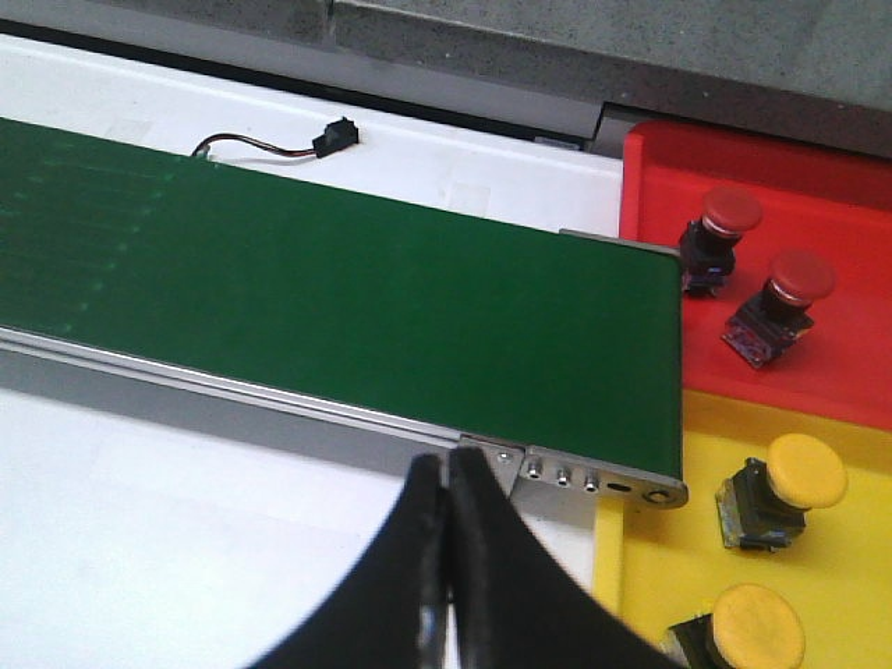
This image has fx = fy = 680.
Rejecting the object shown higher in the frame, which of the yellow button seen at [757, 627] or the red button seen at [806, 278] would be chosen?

the yellow button

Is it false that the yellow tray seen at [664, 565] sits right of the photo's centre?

no

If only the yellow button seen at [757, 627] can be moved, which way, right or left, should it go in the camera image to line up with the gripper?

left

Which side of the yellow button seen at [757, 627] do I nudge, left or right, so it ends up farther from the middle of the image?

left

